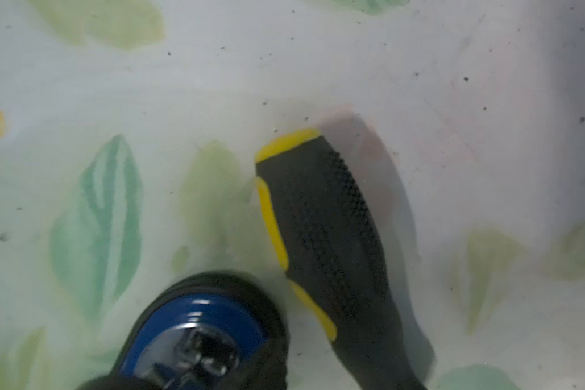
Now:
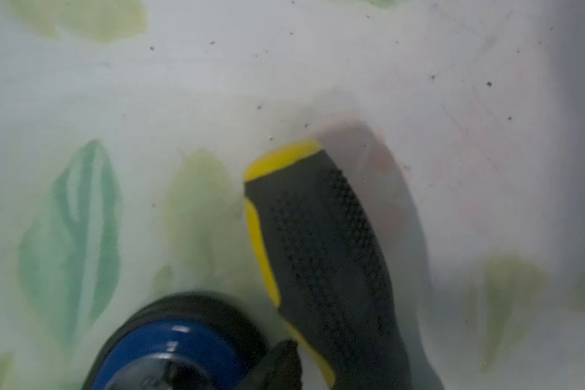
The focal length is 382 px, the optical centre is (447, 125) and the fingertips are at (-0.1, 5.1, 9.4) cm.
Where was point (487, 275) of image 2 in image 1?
[468, 247]
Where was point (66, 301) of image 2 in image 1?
[92, 280]
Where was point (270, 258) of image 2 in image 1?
[279, 227]
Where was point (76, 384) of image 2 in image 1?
[106, 354]
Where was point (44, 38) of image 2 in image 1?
[73, 46]
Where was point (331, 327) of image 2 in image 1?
[333, 285]
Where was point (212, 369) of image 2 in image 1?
[235, 335]
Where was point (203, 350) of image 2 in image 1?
[226, 319]
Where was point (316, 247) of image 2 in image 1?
[319, 215]
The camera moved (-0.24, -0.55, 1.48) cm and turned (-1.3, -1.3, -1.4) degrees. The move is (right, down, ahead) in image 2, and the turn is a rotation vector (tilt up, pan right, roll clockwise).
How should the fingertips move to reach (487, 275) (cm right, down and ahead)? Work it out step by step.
In image 1: (468, 247)
Lens distortion: small
With the camera's turn undone = (468, 247) rotated by (1.3, 1.3, 1.4) degrees = (474, 238)
Disparity in y = 238 - 275 = -37 px
Pixels from centre = 238 - 125 = 113 px
Depth = (focal length · move down - pixels from centre · move ahead) / disparity = (382 · (-0.55) - 113 · 1.48) / (-37) = (-210.1 - 167.24) / (-37) = -377.34 / (-37) = 10.2 cm
Right of the camera ≈ 1.1 cm
Down from the camera ≈ 3.7 cm
Offset = (right, down, depth) - fingertips = (1.1, 3.7, 10.2) - (-0.1, 5.1, 9.4) = (1.2, -1.4, 0.8) cm
Between the fingers? maybe
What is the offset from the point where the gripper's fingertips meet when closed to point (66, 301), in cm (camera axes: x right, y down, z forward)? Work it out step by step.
In image 1: (92, 280)
Lens distortion: small
With the camera's turn undone = (92, 280) rotated by (1.3, 1.3, 1.4) degrees = (107, 259)
Disparity in y = 259 - 301 = -42 px
Pixels from centre = 259 - 125 = 134 px
Depth = (focal length · move down - pixels from centre · move ahead) / disparity = (382 · (-0.55) - 134 · 1.48) / (-42) = (-210.1 - 198.32) / (-42) = -408.42 / (-42) = 9.7 cm
Right of the camera ≈ -9.7 cm
Down from the camera ≈ 4.1 cm
Offset = (right, down, depth) - fingertips = (-9.7, 4.1, 9.7) - (-0.1, 5.1, 9.4) = (-9.6, -1.0, 0.3) cm
Between the fingers? no
